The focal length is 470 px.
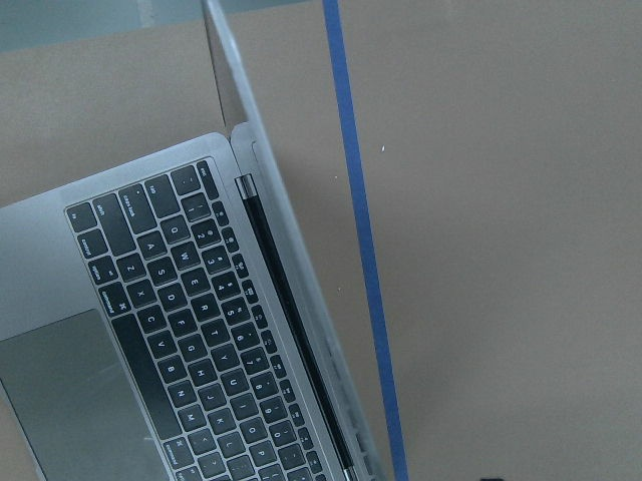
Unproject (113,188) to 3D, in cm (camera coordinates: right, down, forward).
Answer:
(-14.2, -3.7, 31.9)

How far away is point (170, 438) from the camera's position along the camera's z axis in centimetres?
33.0

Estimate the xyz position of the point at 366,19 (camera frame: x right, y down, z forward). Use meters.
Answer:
(0.031, -0.153, 0.320)

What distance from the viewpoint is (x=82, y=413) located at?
1.081ft

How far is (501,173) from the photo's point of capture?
329 mm

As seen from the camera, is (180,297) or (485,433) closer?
(180,297)

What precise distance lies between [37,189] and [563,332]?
39.4 centimetres

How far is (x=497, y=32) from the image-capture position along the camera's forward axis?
1.046ft

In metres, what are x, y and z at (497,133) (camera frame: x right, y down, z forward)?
(0.123, -0.076, 0.326)

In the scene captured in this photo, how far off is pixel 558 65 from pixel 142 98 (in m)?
0.289

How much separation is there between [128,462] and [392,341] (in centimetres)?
20.9

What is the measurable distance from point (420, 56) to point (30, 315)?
1.065 feet

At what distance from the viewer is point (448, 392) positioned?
347 mm

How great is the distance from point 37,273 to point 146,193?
0.094m

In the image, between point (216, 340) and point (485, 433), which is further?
point (485, 433)

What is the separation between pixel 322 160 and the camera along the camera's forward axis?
1.083 ft

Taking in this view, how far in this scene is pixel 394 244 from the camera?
0.336 m

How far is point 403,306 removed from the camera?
0.341 m

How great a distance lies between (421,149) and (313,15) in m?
0.119

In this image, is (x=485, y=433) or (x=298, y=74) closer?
(x=298, y=74)

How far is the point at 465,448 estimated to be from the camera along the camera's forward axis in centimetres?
35.2
